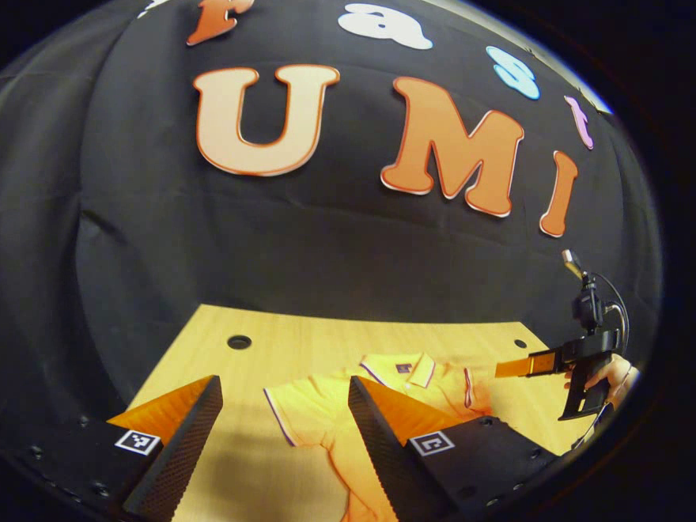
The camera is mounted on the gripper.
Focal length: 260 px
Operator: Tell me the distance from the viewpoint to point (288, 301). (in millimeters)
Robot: 604 millimeters from the camera.
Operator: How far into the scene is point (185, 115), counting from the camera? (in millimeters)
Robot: About 384 millimeters from the camera.
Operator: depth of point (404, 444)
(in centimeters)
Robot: The depth is 7.4 centimeters.
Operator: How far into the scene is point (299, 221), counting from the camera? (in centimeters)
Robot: Close to 53.5 centimeters.
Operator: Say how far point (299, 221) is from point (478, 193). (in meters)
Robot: About 0.420 meters, straight-line.
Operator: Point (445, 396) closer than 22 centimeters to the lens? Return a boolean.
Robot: False
